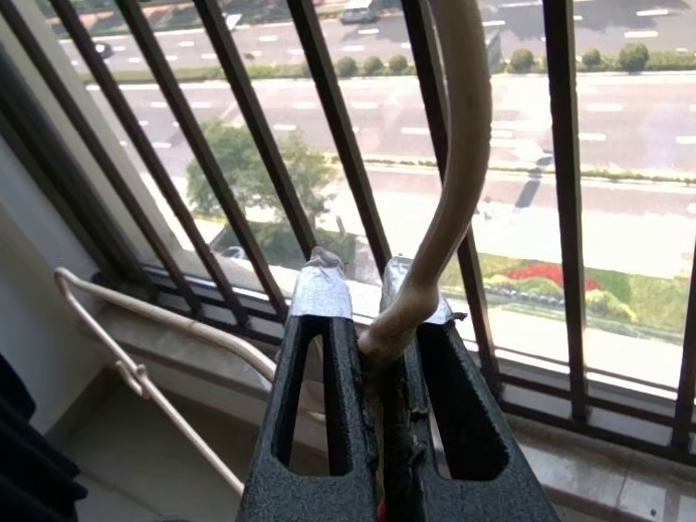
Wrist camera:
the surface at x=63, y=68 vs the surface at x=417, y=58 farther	The surface at x=63, y=68
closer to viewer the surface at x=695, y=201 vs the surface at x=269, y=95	The surface at x=695, y=201
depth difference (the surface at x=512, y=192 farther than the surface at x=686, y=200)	10.6 cm
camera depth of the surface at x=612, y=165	66.8 cm
